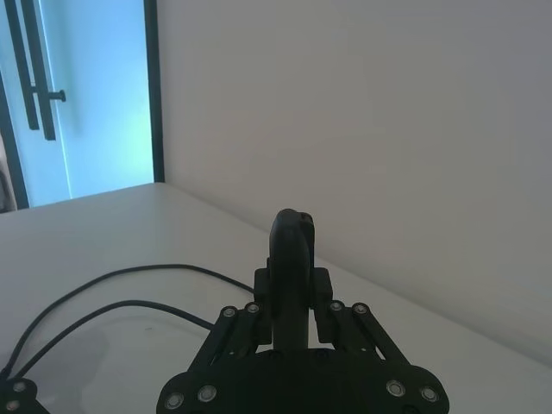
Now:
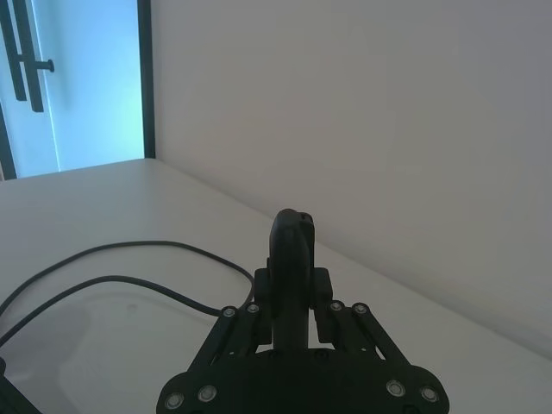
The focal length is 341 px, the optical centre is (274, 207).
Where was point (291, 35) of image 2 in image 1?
[290, 62]
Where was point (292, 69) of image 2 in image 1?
[292, 94]
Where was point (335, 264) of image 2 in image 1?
[339, 279]
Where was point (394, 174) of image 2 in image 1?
[395, 191]
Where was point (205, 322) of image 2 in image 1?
hidden
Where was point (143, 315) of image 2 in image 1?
[159, 337]
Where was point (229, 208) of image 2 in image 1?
[237, 228]
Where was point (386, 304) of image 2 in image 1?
[393, 318]
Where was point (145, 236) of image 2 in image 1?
[157, 260]
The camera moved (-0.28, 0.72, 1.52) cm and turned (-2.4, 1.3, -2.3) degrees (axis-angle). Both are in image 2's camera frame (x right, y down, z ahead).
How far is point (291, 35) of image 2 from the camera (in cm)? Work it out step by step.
Match in image 1: (290, 62)
Lens distortion: small
Corrected for the turn = (290, 62) rotated by (2.4, -1.3, 2.3) degrees = (289, 46)
Disparity in y = 46 − 35 = 11 px
Pixels from centre = 46 − 207 = -161 px
Depth = (focal length × move down − pixels from centre × move ahead) / disparity = (341 × 0.72 − (-161) × 1.52) / 11 = (245.52 − (-244.72)) / 11 = 490.24 / 11 = 44.6 cm
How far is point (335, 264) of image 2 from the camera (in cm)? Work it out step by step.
Match in image 1: (339, 279)
Lens distortion: small
Corrected for the turn = (339, 279) rotated by (2.4, -1.3, 2.3) degrees = (328, 266)
Disparity in x = 328 − 335 = -7 px, too small to triangulate
Depth by eye ≈ 38.2 cm
